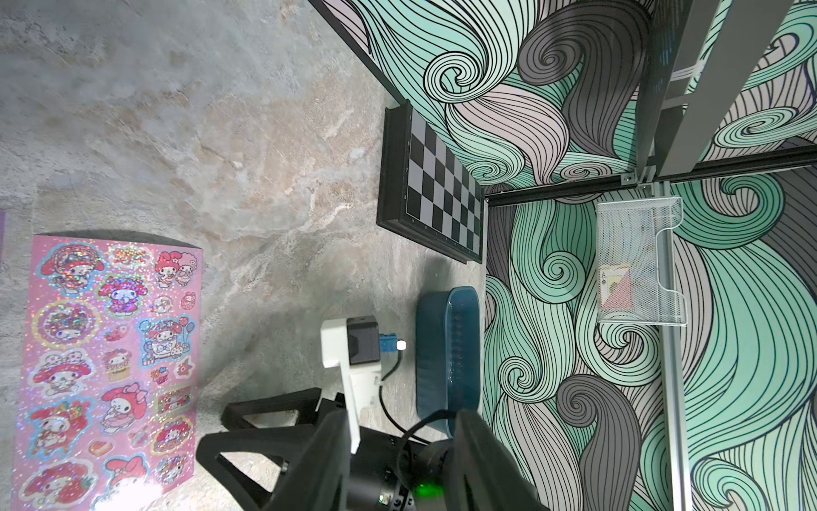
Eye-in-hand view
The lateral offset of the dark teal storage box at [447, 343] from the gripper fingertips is seventy-two millimetres right.
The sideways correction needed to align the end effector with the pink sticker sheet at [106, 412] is one hundred ninety-eight millimetres left.
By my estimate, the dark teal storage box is four hundred sixty-eight millimetres from the camera.
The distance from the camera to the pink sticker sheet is one hundred ninety-one millimetres.
